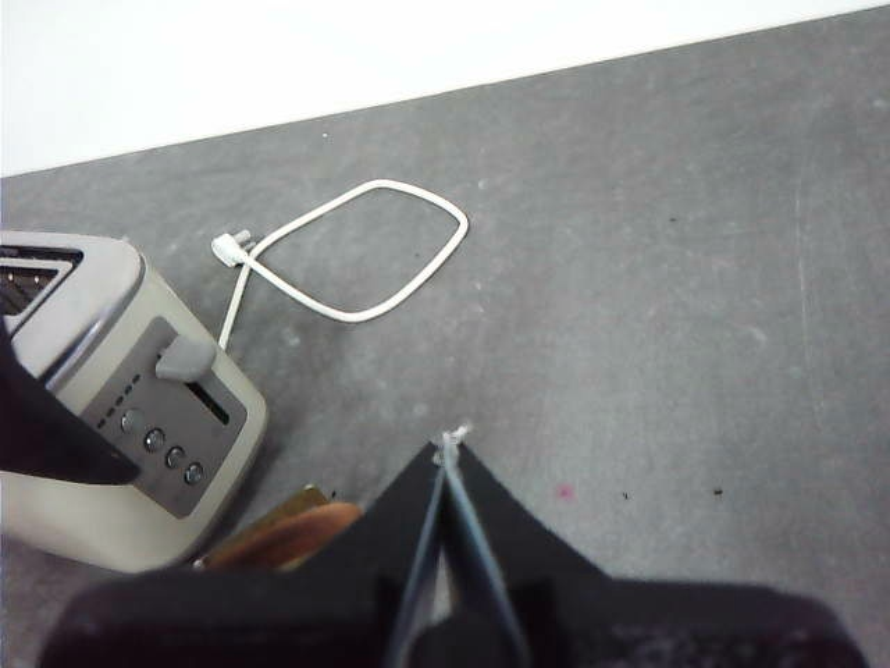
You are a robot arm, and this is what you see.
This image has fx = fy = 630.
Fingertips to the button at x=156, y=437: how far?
291 millimeters

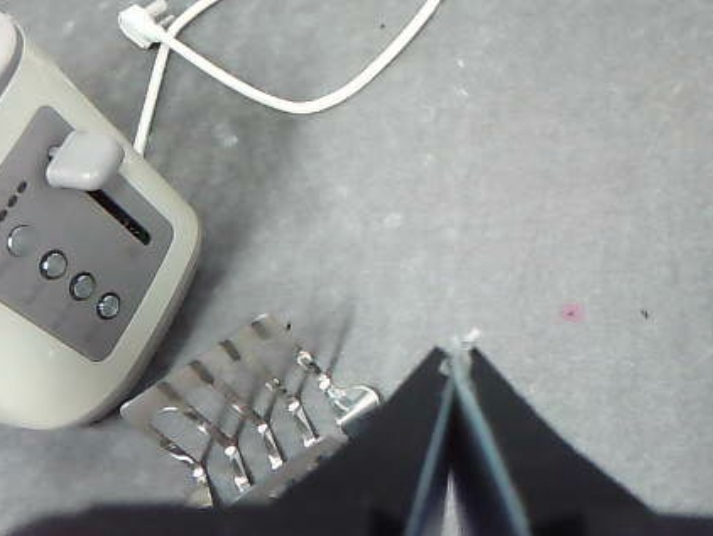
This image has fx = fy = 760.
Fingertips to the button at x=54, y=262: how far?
286 millimeters

